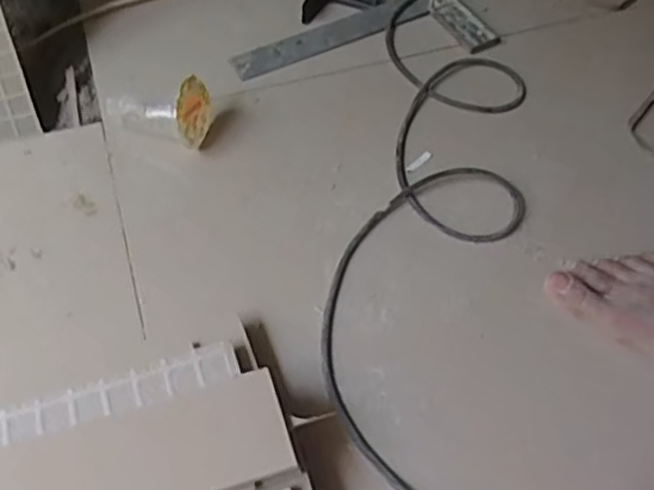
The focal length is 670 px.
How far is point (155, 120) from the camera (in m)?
0.697
